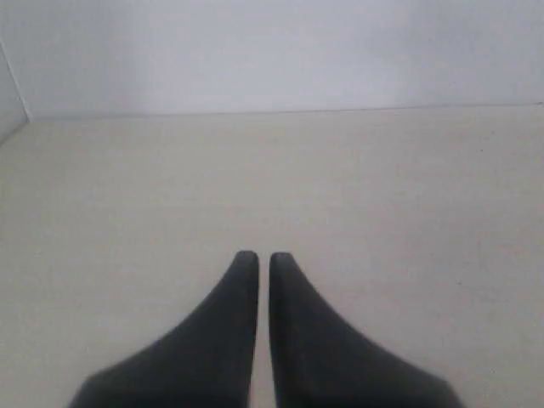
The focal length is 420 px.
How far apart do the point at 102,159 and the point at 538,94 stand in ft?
2.053

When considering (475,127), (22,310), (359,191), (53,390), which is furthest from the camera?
(475,127)

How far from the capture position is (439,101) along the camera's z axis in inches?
24.64

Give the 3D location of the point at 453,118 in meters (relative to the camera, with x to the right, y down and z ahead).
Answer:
(0.257, -0.093, 0.592)

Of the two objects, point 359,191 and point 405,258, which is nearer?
point 405,258

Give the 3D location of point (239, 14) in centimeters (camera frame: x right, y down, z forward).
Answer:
(-4.2, -23.1, 57.3)

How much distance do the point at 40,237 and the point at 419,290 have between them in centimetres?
37.7

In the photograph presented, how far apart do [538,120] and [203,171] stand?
1.478 ft

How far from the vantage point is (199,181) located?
510 millimetres

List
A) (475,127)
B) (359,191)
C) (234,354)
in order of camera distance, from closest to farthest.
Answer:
(234,354), (359,191), (475,127)

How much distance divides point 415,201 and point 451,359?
0.601 ft

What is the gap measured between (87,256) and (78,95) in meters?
0.348

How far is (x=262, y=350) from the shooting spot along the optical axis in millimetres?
308

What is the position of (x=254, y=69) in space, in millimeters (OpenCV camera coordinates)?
(-23, -170, 617)

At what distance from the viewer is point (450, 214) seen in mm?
417

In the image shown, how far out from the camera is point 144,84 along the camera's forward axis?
643mm

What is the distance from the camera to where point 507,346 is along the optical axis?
29.3 centimetres

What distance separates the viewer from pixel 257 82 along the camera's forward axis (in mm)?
628

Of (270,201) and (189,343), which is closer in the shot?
(189,343)

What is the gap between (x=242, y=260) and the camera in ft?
0.366

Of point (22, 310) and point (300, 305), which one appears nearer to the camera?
point (300, 305)

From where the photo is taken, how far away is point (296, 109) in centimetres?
64.9

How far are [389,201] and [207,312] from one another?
38.7 centimetres
